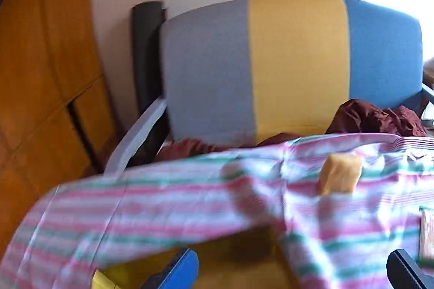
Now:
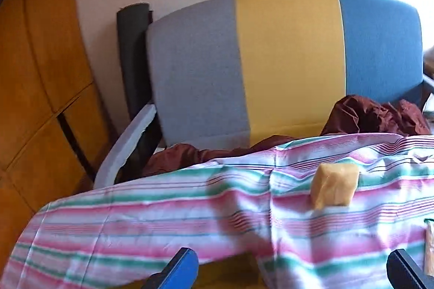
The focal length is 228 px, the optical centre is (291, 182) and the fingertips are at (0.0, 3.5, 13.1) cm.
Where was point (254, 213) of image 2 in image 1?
[268, 197]
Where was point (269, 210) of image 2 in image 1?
[281, 194]
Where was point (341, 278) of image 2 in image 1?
[346, 254]
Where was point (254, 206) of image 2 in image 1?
[268, 191]
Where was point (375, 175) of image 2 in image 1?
[376, 169]
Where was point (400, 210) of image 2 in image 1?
[398, 200]
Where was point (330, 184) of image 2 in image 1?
[338, 172]
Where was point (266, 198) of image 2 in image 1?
[278, 184]
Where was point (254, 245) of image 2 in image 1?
[268, 223]
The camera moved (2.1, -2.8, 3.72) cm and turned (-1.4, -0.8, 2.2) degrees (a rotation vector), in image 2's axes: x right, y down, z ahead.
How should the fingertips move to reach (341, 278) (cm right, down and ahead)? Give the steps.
Match in image 1: (346, 254)
Lens distortion: too large to triangulate
Depth ≈ 24.6 cm
Right of the camera ≈ 5.8 cm
Down from the camera ≈ 11.3 cm
From the fingertips = (right, down, depth) - fingertips = (5.8, 11.3, 24.6) - (0.0, 3.5, 13.1) = (5.8, 7.8, 11.5) cm
Between the fingers? no
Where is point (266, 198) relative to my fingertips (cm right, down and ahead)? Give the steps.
Match in image 1: (278, 184)
Lens distortion: small
Corrected for the turn = (278, 184) rotated by (1.4, 0.8, -2.2) degrees = (281, 179)
Disparity in y = 179 - 198 = -19 px
Pixels from centre = 179 - 182 = -3 px
Depth = (focal length * move down - pixels from centre * move ahead) / disparity = (228 * (-2.8) - (-3) * 3.72) / (-19) = (-638.4 - (-11.16)) / (-19) = -627.24 / (-19) = 33.0 cm
Right of the camera = (x - centre x) * depth / focal length = (266 - 291) * 33.0 / 228 = -3.6 cm
Down from the camera = (y - centre y) * depth / focal length = (198 - 182) * 33.0 / 228 = 2.3 cm
From the fingertips = (right, down, depth) - fingertips = (-3.6, 2.3, 33.0) - (0.0, 3.5, 13.1) = (-3.6, -1.2, 19.9) cm
Between the fingers? no
